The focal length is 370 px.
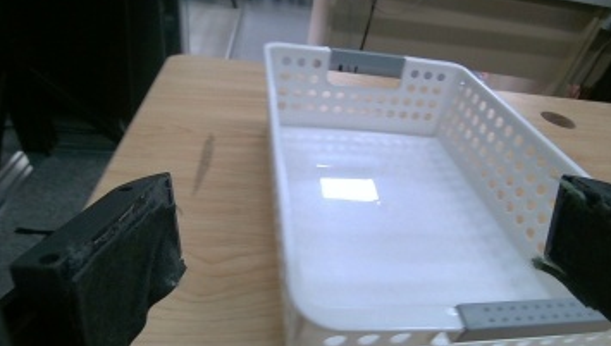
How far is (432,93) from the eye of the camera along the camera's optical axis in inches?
15.58

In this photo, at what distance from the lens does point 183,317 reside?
0.691ft

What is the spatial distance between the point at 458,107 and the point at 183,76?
12.49 inches

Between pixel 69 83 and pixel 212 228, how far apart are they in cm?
123.8

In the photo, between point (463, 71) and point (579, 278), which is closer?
point (579, 278)

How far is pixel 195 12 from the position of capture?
111.27 inches

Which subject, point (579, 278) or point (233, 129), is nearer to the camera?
point (579, 278)

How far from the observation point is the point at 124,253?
0.227 ft

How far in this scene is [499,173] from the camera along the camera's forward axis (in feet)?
1.032

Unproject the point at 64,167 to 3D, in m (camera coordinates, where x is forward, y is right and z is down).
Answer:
(1.258, -0.793, -0.016)

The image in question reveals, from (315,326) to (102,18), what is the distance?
1.252 m

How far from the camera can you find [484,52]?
1.610m

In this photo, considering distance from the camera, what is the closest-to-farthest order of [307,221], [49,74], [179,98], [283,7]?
[307,221]
[179,98]
[49,74]
[283,7]

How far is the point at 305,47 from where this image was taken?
356mm

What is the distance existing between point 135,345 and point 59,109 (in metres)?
1.353

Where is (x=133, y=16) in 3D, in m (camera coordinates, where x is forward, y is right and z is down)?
(1.142, -0.514, -0.469)

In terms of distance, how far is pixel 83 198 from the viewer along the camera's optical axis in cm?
115.8

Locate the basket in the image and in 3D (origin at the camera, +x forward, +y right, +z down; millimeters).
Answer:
(494,147), at (322, 168, -23)
